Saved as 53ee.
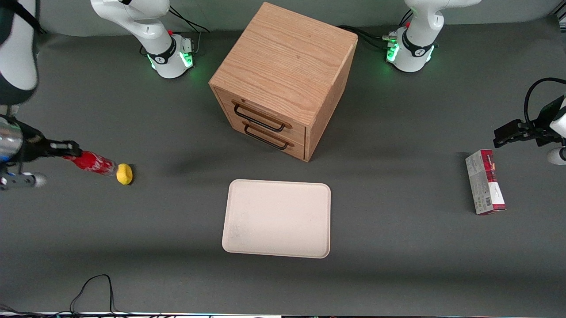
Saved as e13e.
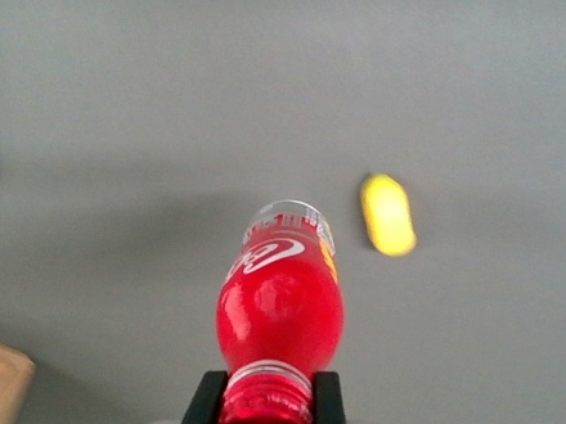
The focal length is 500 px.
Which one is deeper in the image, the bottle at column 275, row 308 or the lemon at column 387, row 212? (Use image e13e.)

It would be the lemon.

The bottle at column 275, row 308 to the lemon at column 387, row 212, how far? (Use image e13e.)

Around 34.8 centimeters, point to point.

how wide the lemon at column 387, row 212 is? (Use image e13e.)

I'd estimate 5.0 centimeters.

